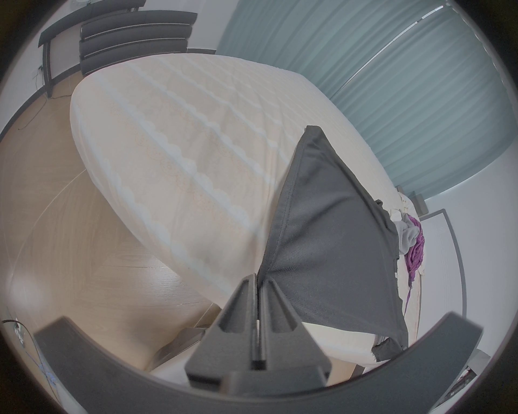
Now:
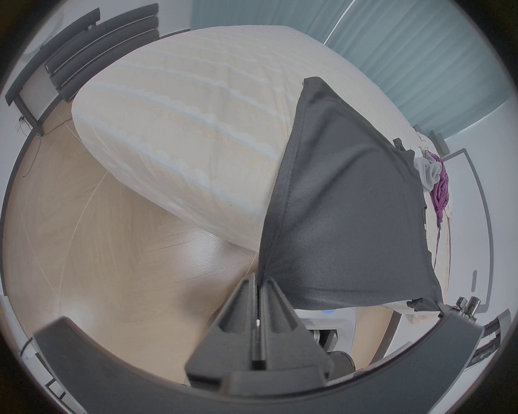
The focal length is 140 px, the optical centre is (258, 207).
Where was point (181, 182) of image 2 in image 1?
[142, 229]
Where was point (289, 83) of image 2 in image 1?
[284, 137]
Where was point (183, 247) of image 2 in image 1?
[142, 271]
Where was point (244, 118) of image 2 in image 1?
[225, 172]
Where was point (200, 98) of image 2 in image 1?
[186, 137]
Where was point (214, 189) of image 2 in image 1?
[173, 248]
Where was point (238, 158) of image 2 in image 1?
[207, 220]
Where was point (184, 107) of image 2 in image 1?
[166, 144]
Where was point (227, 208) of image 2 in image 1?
[184, 269]
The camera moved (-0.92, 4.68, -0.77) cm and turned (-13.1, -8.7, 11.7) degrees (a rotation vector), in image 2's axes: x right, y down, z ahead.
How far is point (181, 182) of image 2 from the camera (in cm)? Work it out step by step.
Same point in image 1: (142, 229)
Lens distortion: too large to triangulate
Estimated depth: about 15.7 cm
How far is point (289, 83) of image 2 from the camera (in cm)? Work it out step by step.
Same point in image 1: (284, 137)
Lens distortion: too large to triangulate
Estimated depth: about 23.5 cm
